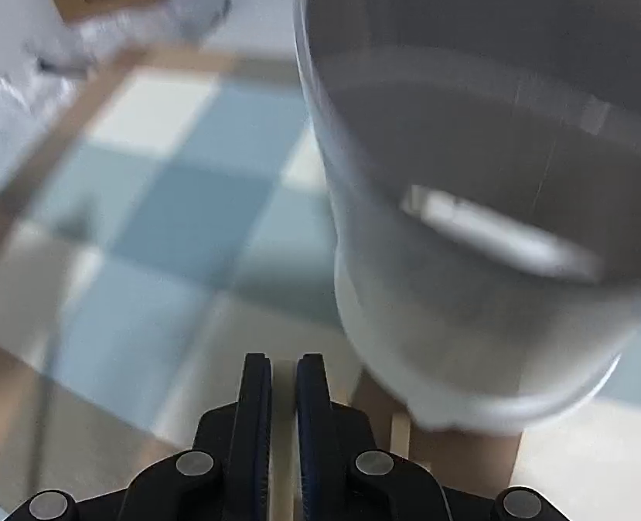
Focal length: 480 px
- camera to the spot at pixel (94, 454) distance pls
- 157mm
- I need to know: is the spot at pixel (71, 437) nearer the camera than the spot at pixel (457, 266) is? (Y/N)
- N
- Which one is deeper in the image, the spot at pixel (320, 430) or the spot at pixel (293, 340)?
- the spot at pixel (293, 340)
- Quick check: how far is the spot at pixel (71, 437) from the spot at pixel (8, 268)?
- 98mm
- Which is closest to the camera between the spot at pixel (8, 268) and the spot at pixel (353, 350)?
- the spot at pixel (353, 350)
